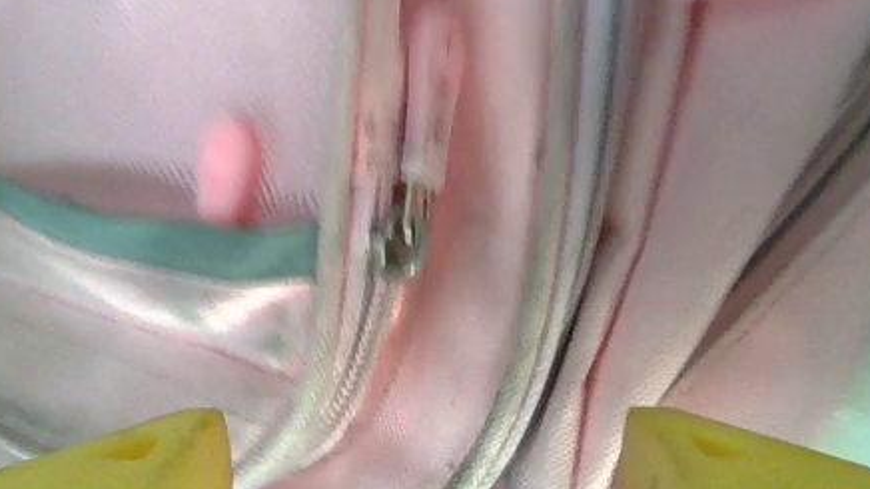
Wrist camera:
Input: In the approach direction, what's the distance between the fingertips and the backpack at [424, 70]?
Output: About 0.058 metres.
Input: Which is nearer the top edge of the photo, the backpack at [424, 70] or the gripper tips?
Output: The backpack at [424, 70].
